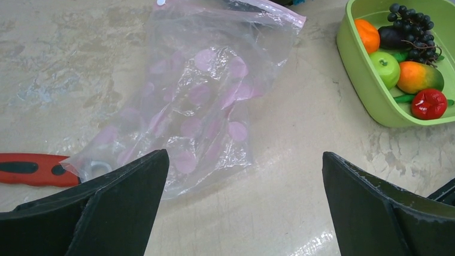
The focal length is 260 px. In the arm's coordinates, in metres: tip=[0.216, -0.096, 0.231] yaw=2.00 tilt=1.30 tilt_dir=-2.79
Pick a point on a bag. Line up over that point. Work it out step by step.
Bag: at (193, 112)
Spot straight below the gripper: (204, 202)
Offset right in the picture ≈ -0.029 m
Offset up in the picture ≈ 0.085 m
Picture right, in the arm's axes = (cos(yaw), sin(yaw)) = (cos(2.00), sin(2.00)) = (-0.416, 0.909)
Picture up, in the arm's axes = (-sin(yaw), cos(yaw)) = (-0.909, -0.416)
Move = offset right · picture right + offset up · picture up = -0.029 · (-0.416, 0.909) + 0.085 · (-0.909, -0.416) = (-0.065, -0.062) m
Goal = tip + move = (0.216, -0.096) + (-0.065, -0.062) = (0.151, -0.158) m
Length of the move = √((-0.065)² + (-0.062)²) = 0.090 m
Lined up before moving (within 0.02 m)? 0.090 ≥ 0.02, so no
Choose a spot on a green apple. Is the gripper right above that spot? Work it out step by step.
Green apple: at (385, 62)
Spot straight below the gripper: (204, 202)
Offset right in the picture ≈ 0.283 m
Offset up in the picture ≈ 0.232 m
Picture right, in the arm's axes = (cos(yaw), sin(yaw)) = (cos(2.00), sin(2.00)) = (-0.416, 0.909)
Picture up, in the arm's axes = (-sin(yaw), cos(yaw)) = (-0.909, -0.416)
Move = offset right · picture right + offset up · picture up = 0.283 · (-0.416, 0.909) + 0.232 · (-0.909, -0.416) = (-0.329, 0.161) m
Goal = tip + move = (0.216, -0.096) + (-0.329, 0.161) = (-0.113, 0.065) m
Length of the move = √((-0.329)² + 0.161²) = 0.366 m
Lined up (within 0.02 m)? 0.366 ≥ 0.02, so no
